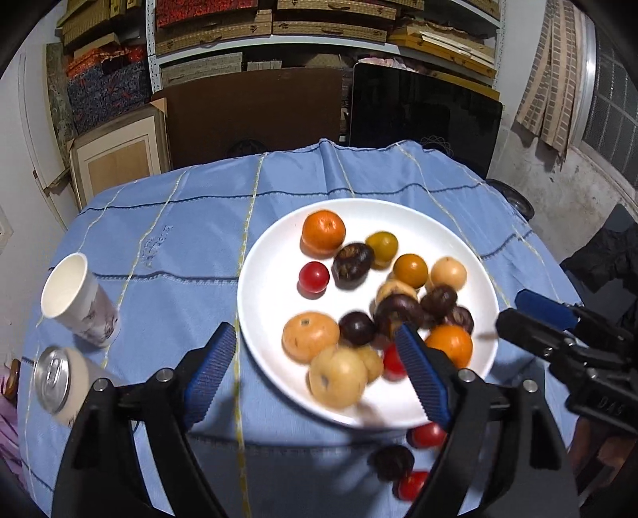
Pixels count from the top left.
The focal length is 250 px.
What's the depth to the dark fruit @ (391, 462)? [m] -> About 0.121 metres.
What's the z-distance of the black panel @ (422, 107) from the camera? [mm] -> About 944 millimetres.
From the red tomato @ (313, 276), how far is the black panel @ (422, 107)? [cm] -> About 118.4 centimetres.
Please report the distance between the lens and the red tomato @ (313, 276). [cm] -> About 22.1 centimetres.
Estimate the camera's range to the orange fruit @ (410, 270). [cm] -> About 22.1 centimetres.
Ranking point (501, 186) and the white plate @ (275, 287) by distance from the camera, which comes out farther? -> Point (501, 186).
